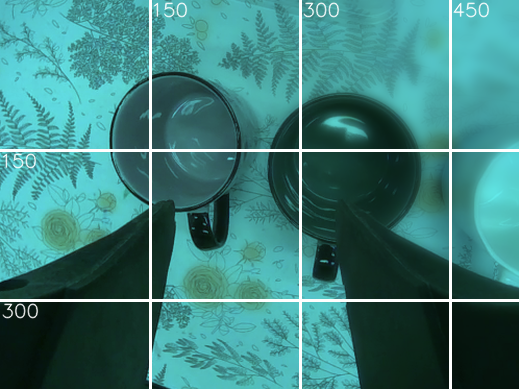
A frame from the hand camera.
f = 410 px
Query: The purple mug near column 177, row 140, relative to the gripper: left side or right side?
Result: That's left.
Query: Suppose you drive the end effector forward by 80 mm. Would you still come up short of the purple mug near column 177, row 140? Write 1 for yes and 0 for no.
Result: 1
